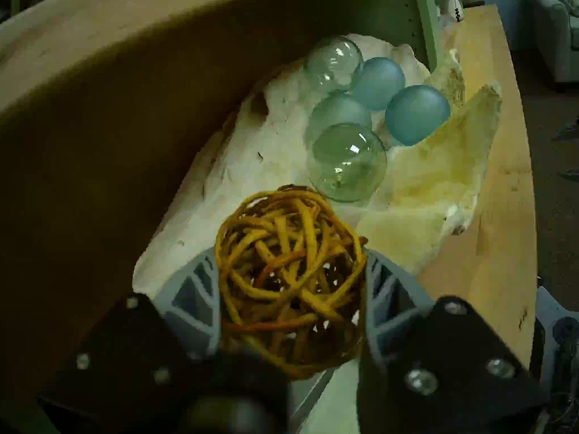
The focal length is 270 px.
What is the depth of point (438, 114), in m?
0.345
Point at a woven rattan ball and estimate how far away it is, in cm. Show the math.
Position in the image: (290, 263)
Endpoints: (288, 185), (294, 378)
Size in the image = sqrt((294 - 288)**2 + (378 - 185)**2) = 193 px
Real size ~ 7.8 cm
Distance = focal length * real size / size in the image = 270 * 7.8 / 193 = 10.9 cm
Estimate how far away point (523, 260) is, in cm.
27.3
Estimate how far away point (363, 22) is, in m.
0.581
